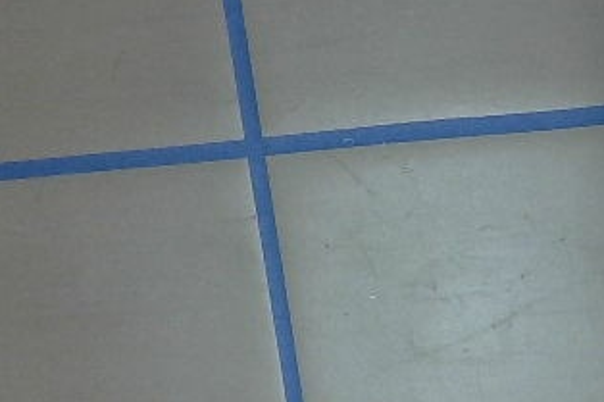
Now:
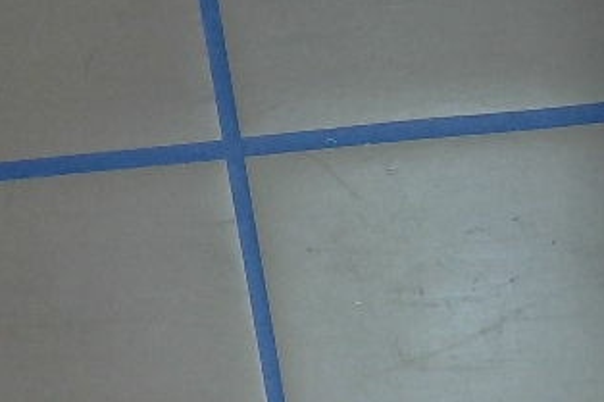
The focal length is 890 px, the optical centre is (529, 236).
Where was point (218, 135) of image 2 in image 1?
[240, 135]
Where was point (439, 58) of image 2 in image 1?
[454, 62]
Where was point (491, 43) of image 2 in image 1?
[504, 47]
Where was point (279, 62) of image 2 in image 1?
[300, 65]
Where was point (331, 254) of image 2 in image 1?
[348, 250]
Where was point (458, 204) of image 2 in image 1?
[471, 202]
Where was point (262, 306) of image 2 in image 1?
[281, 300]
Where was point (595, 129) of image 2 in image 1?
[603, 131]
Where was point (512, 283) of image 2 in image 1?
[522, 279]
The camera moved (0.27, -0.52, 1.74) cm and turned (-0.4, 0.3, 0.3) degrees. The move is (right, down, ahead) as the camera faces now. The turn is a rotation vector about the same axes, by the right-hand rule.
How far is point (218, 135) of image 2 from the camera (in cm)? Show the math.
Match in image 1: (240, 135)
Lens distortion: small
With the camera's turn undone = (240, 135) rotated by (0.4, -0.3, -0.3) degrees = (234, 130)
Disparity in x = 234 - 218 = 16 px
Pixels from centre = 234 - 529 = -295 px
Depth = (focal length * move right - pixels from centre * move ahead) / disparity = (890 * 0.27 - (-295) * 1.74) / 16 = (240.3 - (-513.3)) / 16 = 753.6 / 16 = 47.1 cm
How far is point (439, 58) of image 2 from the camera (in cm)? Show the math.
Match in image 1: (454, 62)
Lens distortion: small
With the camera's turn undone = (454, 62) rotated by (0.4, -0.3, -0.3) degrees = (448, 56)
Disparity in x = 448 - 439 = 9 px, too small to triangulate
Depth by eye ~ 44.9 cm
